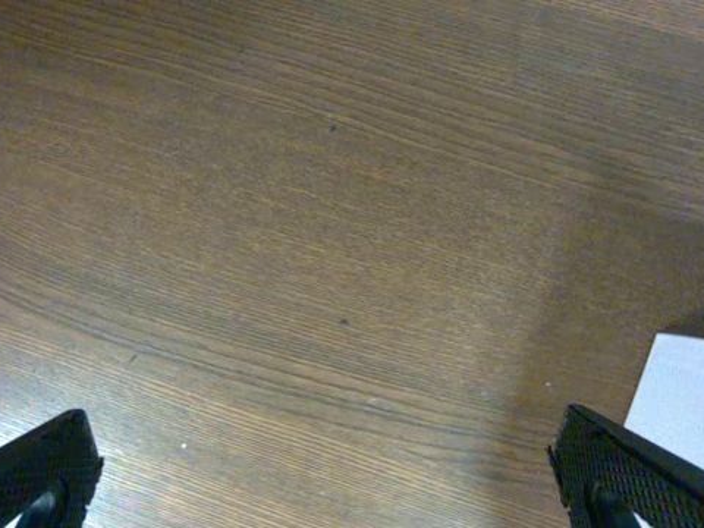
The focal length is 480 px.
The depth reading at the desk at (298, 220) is 28.1 cm.
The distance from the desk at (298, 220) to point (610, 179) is 18.2 cm.
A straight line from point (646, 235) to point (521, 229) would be 7.0 cm long.
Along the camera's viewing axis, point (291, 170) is 28.3 cm out.
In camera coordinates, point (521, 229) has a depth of 27.9 cm.
